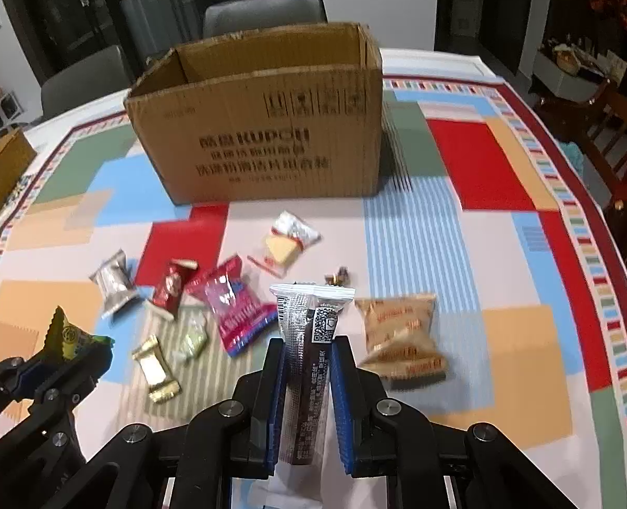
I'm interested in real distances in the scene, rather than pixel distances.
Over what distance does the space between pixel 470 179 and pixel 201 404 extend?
0.362 m

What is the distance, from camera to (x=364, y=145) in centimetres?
27.0

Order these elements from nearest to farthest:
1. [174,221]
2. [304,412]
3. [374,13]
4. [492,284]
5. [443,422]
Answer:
[304,412], [443,422], [492,284], [174,221], [374,13]

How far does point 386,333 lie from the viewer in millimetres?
215

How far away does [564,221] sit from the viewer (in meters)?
0.292

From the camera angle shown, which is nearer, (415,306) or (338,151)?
(415,306)

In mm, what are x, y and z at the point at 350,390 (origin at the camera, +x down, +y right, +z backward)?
(37, 10, -82)

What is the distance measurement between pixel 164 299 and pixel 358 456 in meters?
0.252

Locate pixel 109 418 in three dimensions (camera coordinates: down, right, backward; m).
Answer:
(0.147, -0.184, -0.219)

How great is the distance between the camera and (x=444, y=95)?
0.461 metres

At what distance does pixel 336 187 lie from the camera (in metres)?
0.317

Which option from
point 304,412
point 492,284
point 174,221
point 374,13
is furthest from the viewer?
point 374,13

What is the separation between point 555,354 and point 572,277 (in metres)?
0.092

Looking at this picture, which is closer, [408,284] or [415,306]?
[415,306]

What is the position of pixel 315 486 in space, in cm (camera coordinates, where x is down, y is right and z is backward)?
(9.4, 0.1, -10.7)

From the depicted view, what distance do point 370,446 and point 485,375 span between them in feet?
0.670

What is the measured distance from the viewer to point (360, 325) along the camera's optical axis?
25.7 centimetres

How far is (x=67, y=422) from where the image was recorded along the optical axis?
92 millimetres

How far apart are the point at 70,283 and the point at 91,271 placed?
0.118 ft

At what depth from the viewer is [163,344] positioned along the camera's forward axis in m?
0.259

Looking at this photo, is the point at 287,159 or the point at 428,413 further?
the point at 287,159

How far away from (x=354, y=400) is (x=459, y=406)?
18.4 cm

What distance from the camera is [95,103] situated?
25.31 inches
